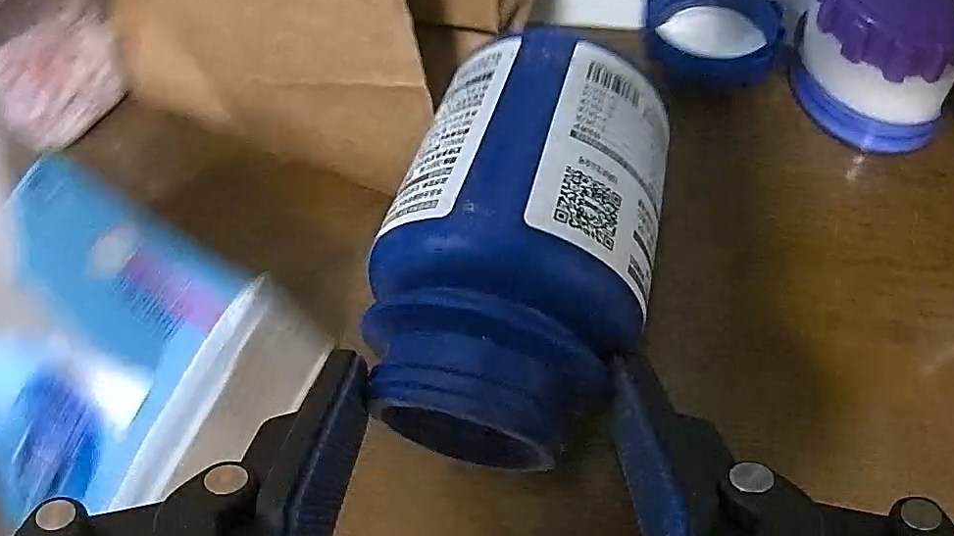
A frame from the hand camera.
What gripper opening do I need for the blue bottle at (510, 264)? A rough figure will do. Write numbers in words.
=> Six centimetres
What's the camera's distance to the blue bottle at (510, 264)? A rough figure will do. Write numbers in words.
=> Twelve centimetres
